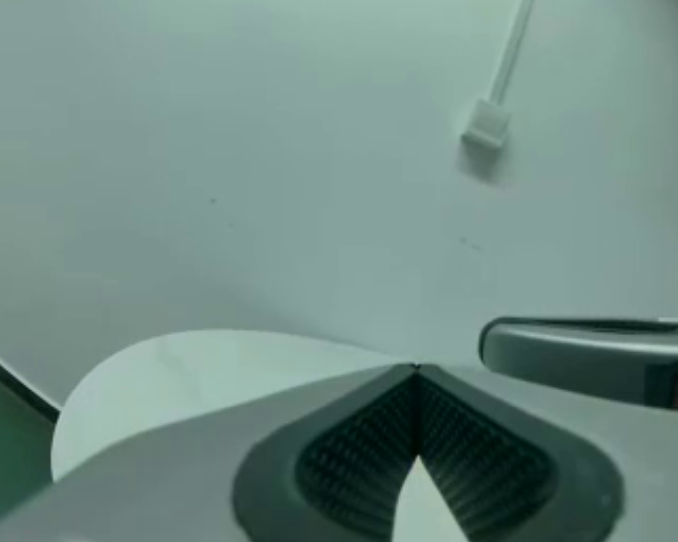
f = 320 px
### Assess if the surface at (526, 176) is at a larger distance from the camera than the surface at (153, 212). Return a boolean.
False

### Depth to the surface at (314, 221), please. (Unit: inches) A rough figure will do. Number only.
29

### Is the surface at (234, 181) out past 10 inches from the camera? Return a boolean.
True

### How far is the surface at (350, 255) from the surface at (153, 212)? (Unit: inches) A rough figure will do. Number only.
19

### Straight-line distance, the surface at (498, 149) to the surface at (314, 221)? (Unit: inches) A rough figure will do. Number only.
18

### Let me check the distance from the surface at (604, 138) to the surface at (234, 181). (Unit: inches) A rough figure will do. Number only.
37

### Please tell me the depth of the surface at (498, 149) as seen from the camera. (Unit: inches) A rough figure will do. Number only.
25

